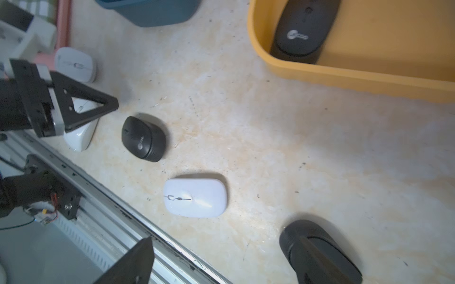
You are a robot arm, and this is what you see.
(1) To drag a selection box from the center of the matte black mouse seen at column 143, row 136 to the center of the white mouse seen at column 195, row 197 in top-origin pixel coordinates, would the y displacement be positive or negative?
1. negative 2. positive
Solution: 2
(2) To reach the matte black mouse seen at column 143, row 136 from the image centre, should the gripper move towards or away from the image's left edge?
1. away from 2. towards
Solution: 2
